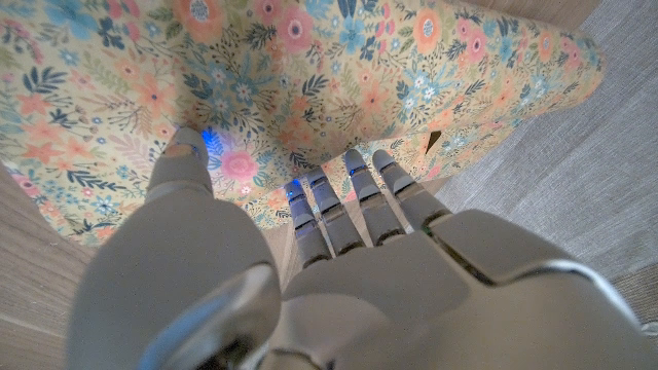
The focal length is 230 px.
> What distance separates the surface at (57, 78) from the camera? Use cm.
around 9 centimeters
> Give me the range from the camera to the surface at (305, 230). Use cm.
around 12 centimeters
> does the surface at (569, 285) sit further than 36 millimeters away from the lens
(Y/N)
Y
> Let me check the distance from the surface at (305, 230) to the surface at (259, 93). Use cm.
around 7 centimeters
